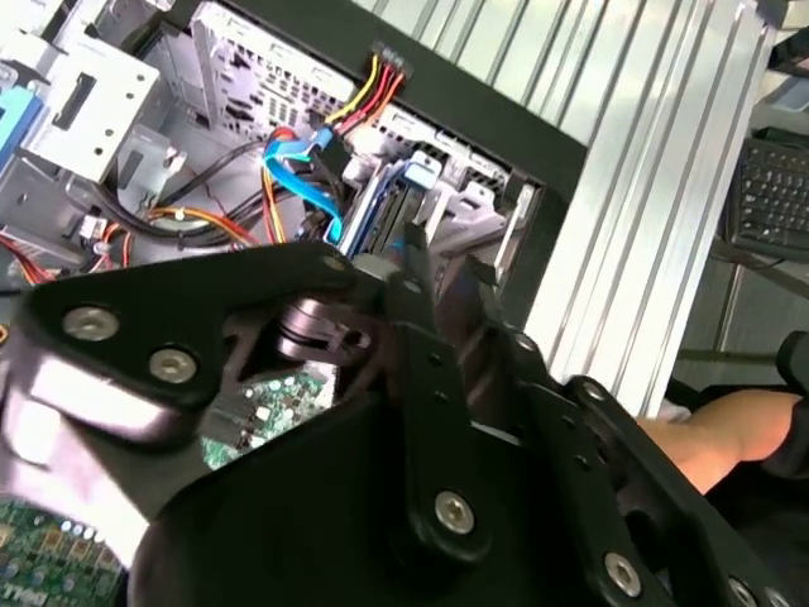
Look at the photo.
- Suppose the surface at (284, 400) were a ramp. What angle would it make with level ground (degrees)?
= 3
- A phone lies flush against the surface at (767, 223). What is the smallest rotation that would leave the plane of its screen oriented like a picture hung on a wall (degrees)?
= 86
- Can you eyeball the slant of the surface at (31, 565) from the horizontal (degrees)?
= 2
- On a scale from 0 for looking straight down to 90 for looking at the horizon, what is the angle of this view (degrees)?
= 18
